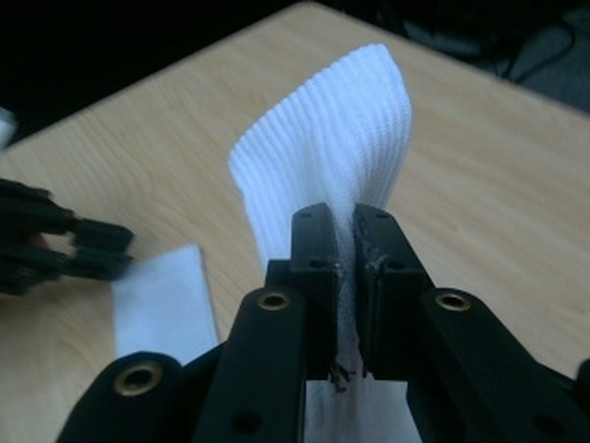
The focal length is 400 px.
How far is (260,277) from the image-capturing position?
30.8cm

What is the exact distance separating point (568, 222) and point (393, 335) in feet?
0.979

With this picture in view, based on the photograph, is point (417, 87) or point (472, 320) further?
point (417, 87)

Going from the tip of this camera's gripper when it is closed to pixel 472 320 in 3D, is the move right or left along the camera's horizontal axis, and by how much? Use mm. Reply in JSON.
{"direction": "right", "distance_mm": 19}

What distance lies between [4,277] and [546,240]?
0.371 m

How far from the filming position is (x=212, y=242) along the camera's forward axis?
33.6cm

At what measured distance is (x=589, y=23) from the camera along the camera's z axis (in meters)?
1.419

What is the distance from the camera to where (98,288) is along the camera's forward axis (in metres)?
0.321

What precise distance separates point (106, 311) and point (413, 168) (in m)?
0.282

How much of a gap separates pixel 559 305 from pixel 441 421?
25.4 cm

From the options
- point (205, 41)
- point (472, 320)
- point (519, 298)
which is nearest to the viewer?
point (472, 320)

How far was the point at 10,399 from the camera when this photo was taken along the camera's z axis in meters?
0.273

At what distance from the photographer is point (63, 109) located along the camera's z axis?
0.620 meters

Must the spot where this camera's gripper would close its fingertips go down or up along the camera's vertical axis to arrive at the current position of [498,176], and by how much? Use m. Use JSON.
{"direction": "up", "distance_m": 0.045}

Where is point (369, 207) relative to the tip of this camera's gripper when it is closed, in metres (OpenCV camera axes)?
(0.009, -0.010, -0.010)

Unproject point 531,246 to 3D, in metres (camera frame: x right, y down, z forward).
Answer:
(0.177, 0.019, 0.296)

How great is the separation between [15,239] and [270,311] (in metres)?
0.274

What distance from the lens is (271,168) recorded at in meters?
0.124

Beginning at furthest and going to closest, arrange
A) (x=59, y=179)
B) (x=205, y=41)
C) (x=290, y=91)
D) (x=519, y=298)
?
(x=205, y=41)
(x=290, y=91)
(x=59, y=179)
(x=519, y=298)

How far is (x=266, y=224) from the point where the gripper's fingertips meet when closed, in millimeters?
24

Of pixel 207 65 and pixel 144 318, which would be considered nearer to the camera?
pixel 144 318

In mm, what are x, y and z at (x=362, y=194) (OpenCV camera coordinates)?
(19, -7, 112)

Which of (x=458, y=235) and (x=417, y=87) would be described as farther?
(x=417, y=87)

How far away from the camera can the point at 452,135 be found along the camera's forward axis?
1.248 feet

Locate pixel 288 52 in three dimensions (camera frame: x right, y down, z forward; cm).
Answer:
(-0.8, -21.8, 51.6)

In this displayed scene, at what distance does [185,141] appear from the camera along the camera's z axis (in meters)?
0.425

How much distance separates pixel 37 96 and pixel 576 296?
70.9 cm
